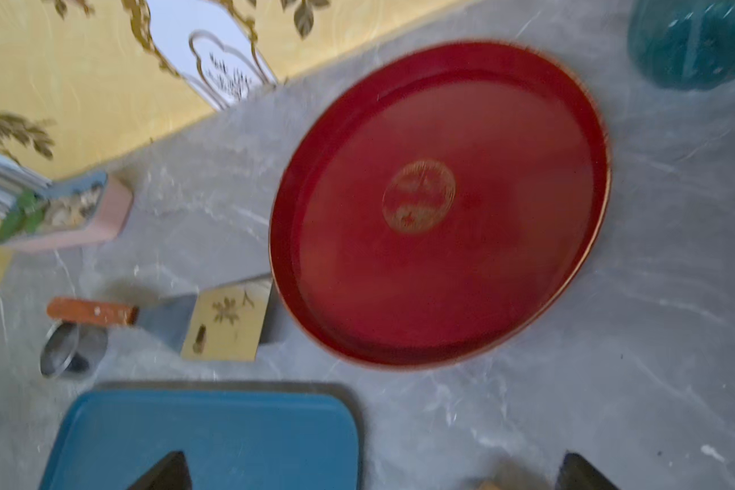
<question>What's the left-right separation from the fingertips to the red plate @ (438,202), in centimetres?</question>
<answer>6.2 centimetres to the right</answer>
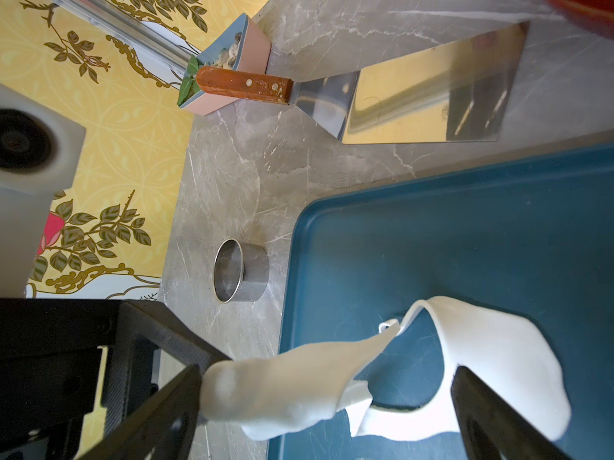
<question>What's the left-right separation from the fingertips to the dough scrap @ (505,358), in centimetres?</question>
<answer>9.1 centimetres to the right</answer>
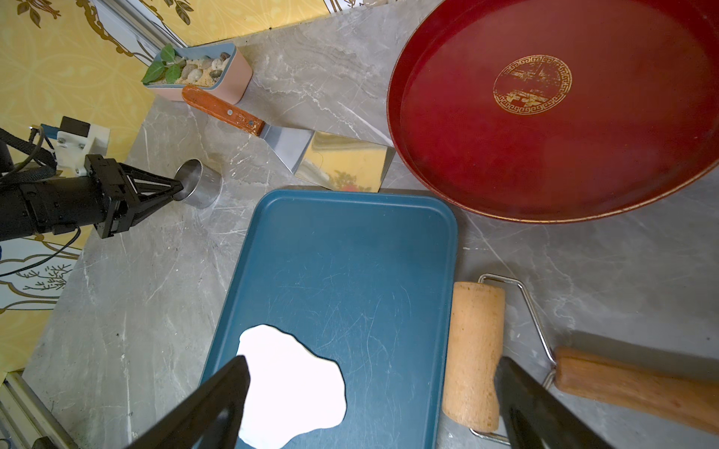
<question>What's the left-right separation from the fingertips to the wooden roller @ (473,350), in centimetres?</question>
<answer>7.8 centimetres to the right</answer>
